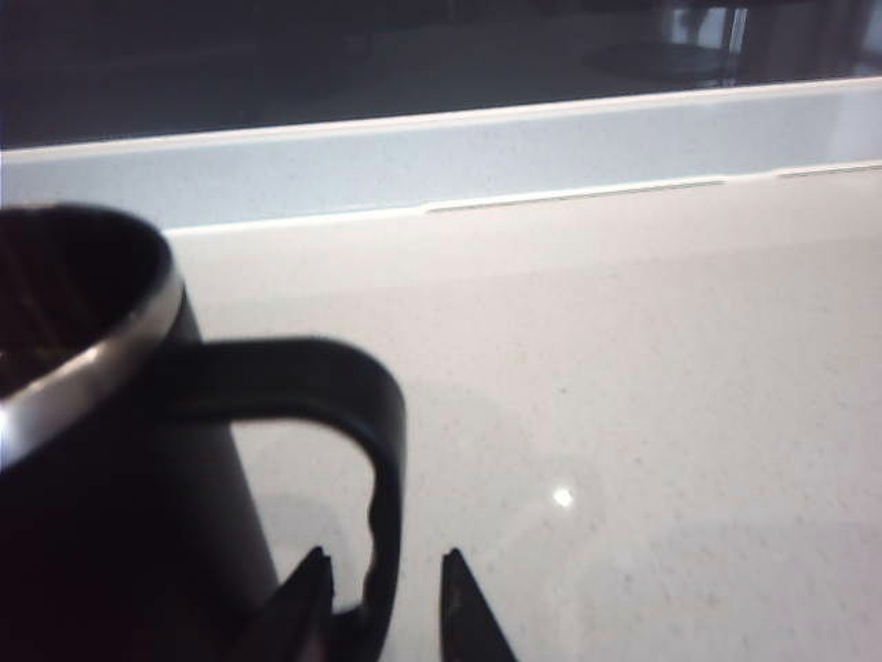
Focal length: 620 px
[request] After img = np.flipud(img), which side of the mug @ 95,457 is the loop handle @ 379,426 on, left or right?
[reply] right
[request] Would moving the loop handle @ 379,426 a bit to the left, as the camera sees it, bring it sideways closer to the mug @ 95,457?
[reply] yes
